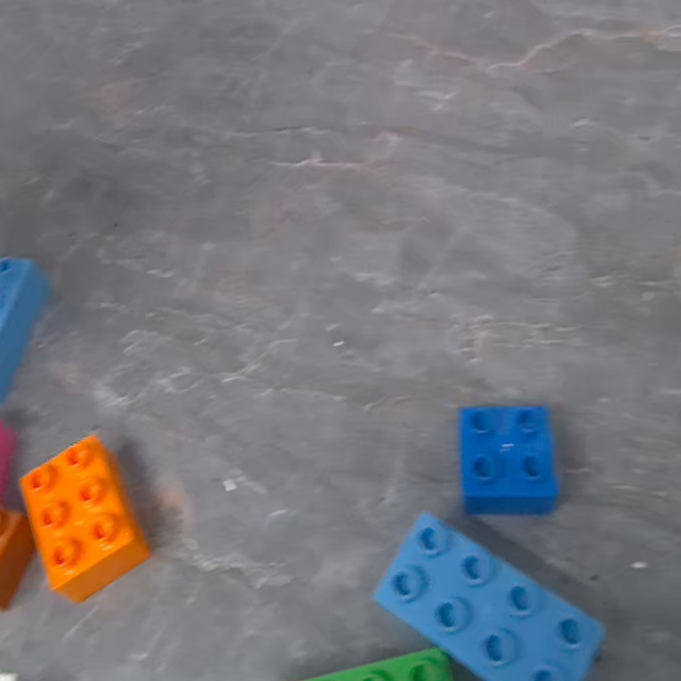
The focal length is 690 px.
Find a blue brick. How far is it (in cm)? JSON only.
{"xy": [458, 594], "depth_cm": 21.7}
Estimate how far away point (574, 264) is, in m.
0.292
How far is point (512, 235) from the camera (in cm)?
30.6
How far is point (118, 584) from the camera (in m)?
0.263
